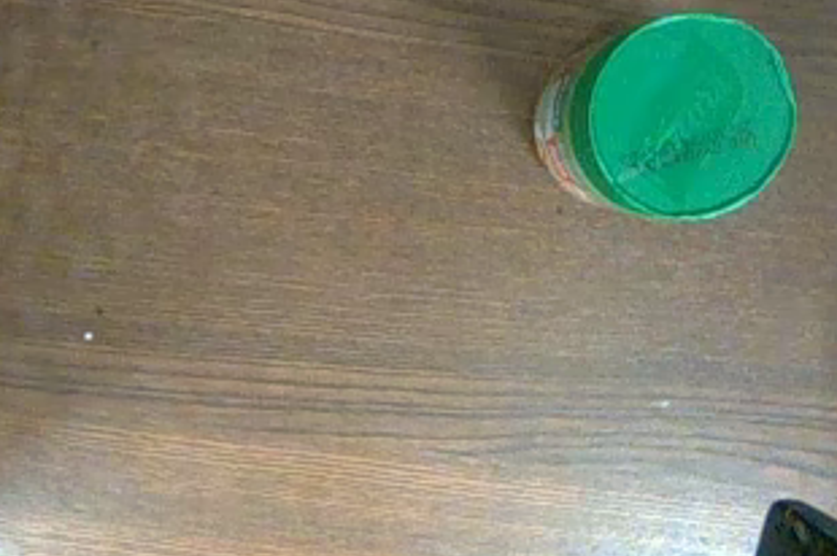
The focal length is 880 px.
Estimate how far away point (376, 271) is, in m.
0.368
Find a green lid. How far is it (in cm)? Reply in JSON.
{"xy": [684, 98], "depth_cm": 27.7}
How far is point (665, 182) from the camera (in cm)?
28.0
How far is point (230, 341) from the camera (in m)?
0.372
